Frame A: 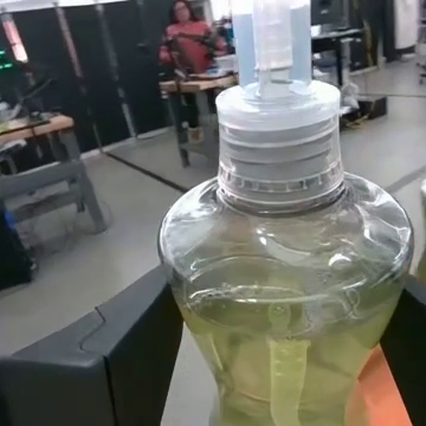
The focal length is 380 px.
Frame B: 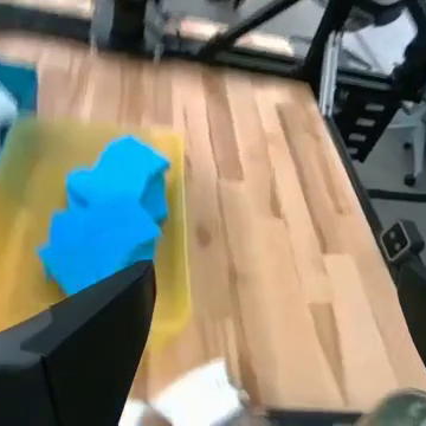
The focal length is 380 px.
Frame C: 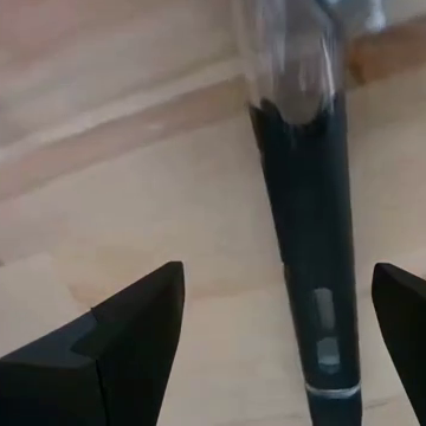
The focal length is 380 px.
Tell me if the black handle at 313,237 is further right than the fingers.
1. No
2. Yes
2.
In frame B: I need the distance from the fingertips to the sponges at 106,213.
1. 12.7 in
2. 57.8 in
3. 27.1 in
1.
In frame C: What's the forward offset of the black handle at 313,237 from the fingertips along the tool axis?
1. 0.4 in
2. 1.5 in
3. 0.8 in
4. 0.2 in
3.
